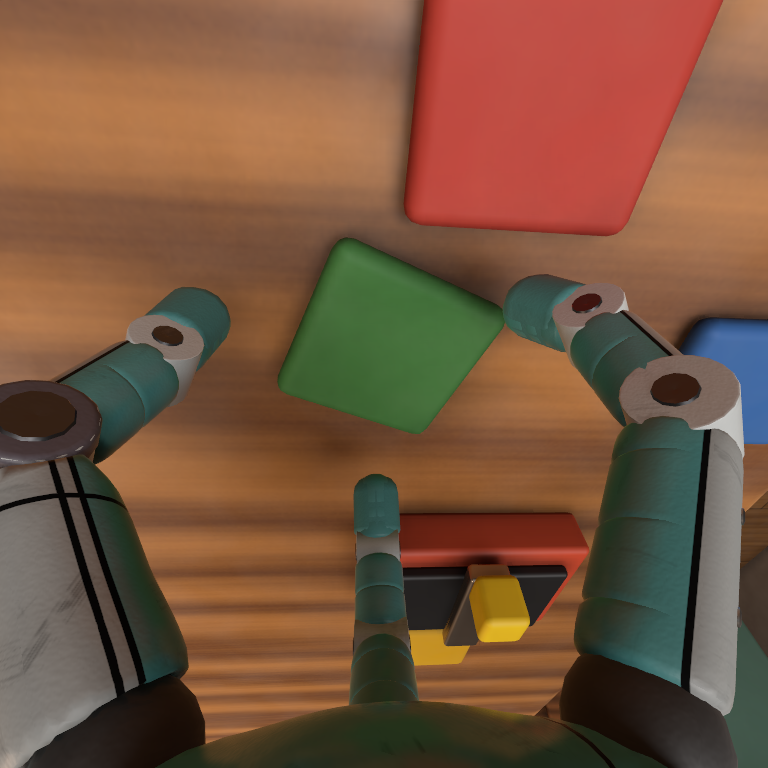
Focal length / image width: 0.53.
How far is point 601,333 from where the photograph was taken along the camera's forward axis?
7.7cm

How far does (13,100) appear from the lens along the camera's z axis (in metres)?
0.093

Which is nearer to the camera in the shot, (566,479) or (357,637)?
(357,637)

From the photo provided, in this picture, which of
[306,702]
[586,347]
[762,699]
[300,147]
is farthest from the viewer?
[762,699]

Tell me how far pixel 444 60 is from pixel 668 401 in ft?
0.255

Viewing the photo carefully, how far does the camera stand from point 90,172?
10.3 centimetres

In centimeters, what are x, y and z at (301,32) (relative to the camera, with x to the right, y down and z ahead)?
(-1.7, -7.4, 8.9)

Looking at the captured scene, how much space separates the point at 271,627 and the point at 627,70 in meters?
0.313

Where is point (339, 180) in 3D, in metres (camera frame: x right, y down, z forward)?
(-0.011, -0.052, 0.107)

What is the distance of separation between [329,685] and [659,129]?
410 millimetres

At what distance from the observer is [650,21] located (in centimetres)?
8.3

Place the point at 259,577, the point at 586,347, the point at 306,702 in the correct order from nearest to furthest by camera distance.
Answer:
the point at 586,347
the point at 259,577
the point at 306,702

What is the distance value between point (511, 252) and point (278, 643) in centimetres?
29.2

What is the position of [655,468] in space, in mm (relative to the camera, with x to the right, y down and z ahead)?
(36, 11, 55)

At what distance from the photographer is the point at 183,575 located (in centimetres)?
22.4

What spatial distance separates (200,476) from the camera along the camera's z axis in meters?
0.175

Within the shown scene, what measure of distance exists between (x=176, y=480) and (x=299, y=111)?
5.75 inches

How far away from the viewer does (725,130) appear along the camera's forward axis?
105mm

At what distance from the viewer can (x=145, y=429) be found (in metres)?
0.157

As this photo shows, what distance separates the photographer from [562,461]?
18.3cm

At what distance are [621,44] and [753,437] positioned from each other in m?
0.154

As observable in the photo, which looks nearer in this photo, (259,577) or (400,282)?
(400,282)
